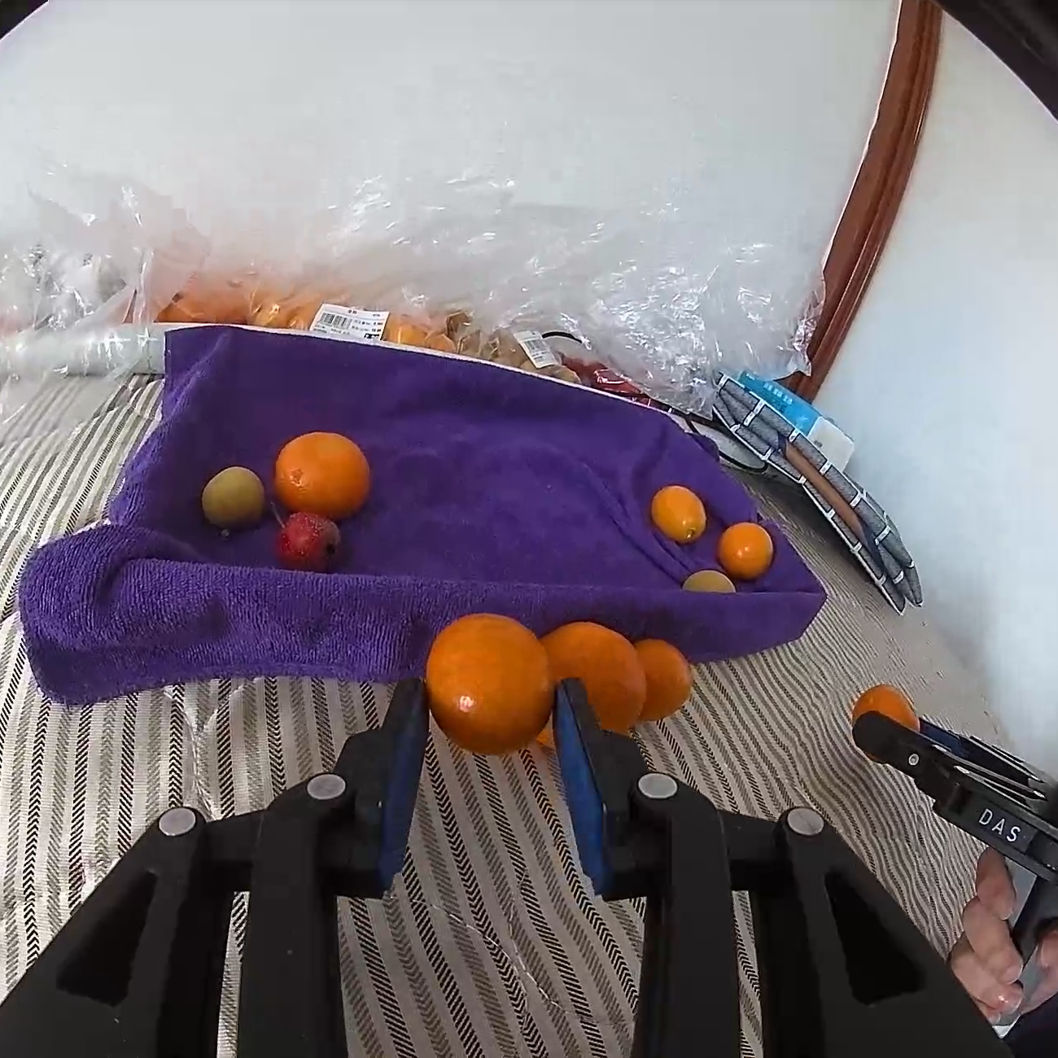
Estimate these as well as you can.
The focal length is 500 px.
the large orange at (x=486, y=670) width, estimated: 29 millimetres.
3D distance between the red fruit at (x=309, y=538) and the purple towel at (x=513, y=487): 130 millimetres.
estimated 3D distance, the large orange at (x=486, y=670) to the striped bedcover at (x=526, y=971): 86 millimetres.
